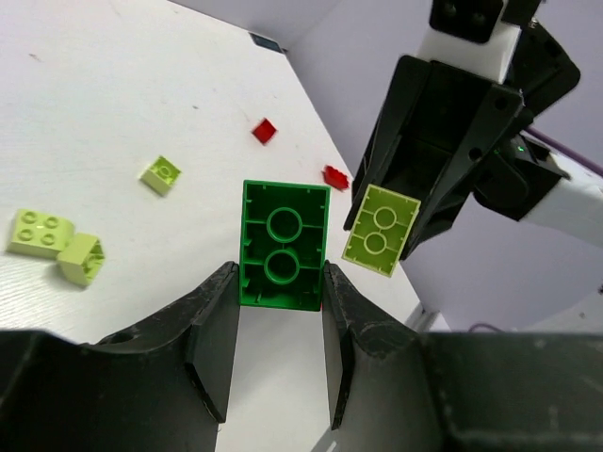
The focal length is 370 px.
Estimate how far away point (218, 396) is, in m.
0.103
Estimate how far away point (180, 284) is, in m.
0.403
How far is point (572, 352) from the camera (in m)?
0.032
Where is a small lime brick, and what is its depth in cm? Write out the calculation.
Location: (80, 261)
Opposite edges: (66, 278), (98, 240)
Apparent size = sqrt((98 - 66)**2 + (278 - 240)**2) = 50 px
Actual size ~ 4.2 cm
Distance = focal length * actual size / apparent size = 370 * 4.2 / 50 = 31.1 cm
